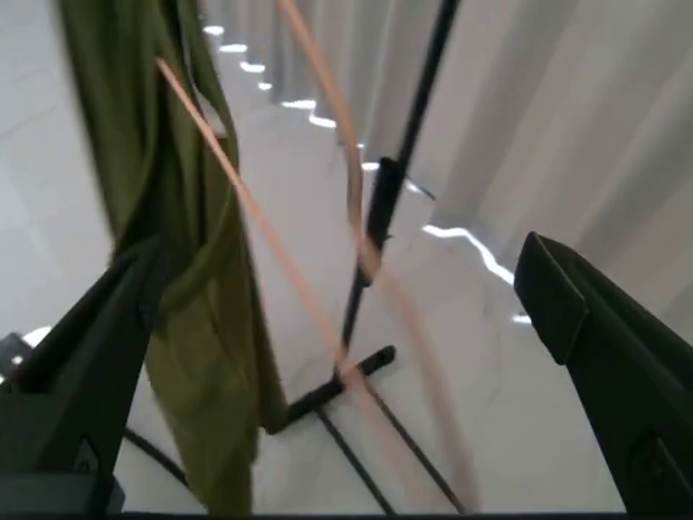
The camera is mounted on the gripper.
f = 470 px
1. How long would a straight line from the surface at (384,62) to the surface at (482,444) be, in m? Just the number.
1.2
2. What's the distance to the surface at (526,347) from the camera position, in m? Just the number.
1.4
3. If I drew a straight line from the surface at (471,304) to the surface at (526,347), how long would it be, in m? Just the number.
0.2
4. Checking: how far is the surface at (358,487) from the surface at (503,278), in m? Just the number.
0.8
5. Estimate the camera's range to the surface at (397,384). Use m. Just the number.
1.3
